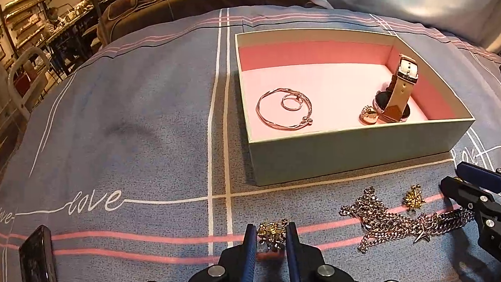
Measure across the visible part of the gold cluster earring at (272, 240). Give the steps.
Actual size ~ 1.8 cm
Edges: (272, 221), (272, 251)
Size in pixels = 251 - 221 = 30 px
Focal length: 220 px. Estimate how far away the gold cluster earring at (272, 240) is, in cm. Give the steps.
Distance = focal length * actual size / size in pixels = 220 * 1.8 / 30 = 13.2 cm
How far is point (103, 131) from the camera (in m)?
0.189
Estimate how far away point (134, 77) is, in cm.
23.1
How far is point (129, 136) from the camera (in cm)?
18.2
